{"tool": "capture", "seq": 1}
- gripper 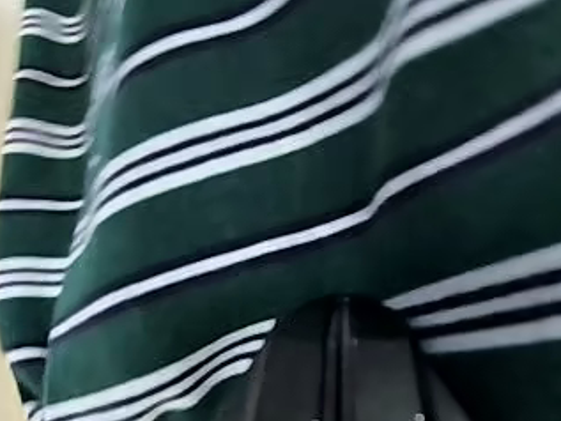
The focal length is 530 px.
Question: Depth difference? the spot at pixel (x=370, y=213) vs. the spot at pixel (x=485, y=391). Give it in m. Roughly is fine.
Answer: 0.02

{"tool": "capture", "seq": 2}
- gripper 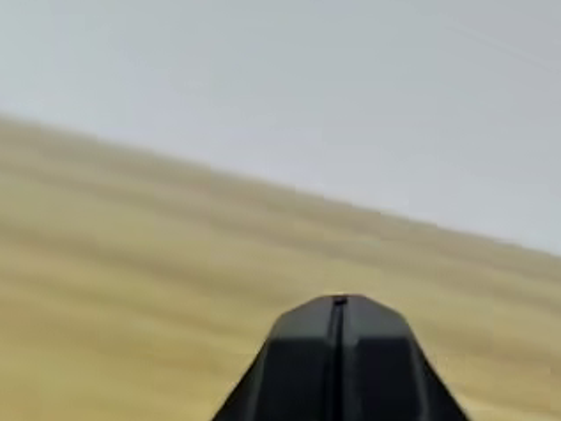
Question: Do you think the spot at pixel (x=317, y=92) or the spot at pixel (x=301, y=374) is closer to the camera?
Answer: spot at pixel (x=301, y=374)

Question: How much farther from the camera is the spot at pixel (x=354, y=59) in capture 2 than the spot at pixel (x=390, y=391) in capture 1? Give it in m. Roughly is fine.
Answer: 0.53

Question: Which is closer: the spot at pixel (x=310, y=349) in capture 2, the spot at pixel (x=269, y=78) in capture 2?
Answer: spot at pixel (x=310, y=349) in capture 2

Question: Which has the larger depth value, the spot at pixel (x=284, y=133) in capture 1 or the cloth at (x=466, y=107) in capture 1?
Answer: spot at pixel (x=284, y=133) in capture 1

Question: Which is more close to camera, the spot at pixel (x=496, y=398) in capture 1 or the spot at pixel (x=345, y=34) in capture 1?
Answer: spot at pixel (x=496, y=398) in capture 1

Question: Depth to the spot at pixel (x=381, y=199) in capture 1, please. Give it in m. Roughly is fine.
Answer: 0.09

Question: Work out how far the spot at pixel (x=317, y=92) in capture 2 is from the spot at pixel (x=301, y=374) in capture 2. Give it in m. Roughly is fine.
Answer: 0.57

